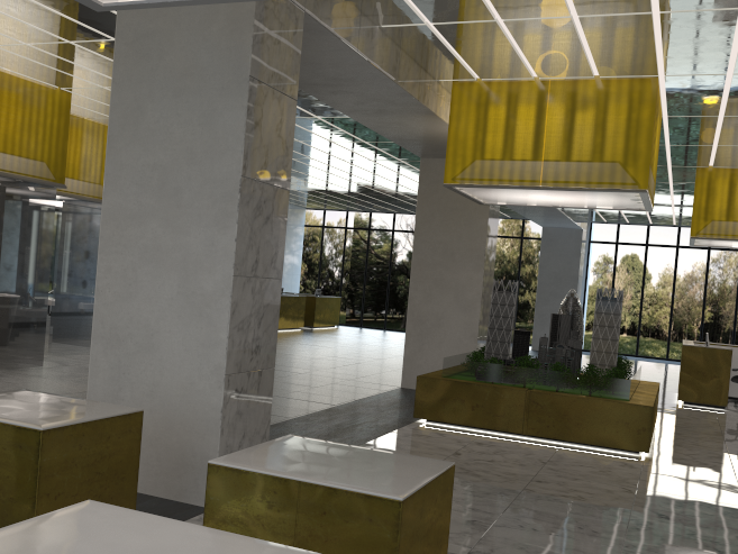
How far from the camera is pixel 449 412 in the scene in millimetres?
17294

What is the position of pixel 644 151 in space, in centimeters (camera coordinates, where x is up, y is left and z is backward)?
(193, -409, -1627)

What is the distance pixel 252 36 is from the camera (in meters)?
9.58

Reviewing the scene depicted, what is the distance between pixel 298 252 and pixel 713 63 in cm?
3613

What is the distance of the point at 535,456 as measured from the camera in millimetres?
15390

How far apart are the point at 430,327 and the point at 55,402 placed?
15.8m

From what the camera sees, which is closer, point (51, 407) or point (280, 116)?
point (51, 407)

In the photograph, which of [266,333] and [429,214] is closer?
[266,333]

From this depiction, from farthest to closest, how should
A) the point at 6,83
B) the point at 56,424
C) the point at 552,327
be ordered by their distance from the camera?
the point at 552,327 → the point at 6,83 → the point at 56,424

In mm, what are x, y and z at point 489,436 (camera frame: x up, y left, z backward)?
(-2663, -1901, -16937)

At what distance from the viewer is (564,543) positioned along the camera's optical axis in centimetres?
1020

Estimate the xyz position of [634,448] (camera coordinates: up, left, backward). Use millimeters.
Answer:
(-2708, -4003, -16527)

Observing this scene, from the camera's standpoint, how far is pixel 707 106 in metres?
18.4

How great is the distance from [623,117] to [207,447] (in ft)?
31.7

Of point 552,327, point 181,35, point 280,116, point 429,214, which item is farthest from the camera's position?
point 429,214

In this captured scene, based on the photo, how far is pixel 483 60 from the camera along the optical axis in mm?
15419

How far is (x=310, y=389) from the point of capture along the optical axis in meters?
20.8

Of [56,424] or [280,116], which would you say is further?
[280,116]

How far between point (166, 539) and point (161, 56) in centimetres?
667

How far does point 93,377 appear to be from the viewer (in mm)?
9986

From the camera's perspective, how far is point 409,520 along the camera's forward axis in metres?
6.11

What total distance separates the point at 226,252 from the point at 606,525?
5145 millimetres

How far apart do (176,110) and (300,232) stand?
4066cm
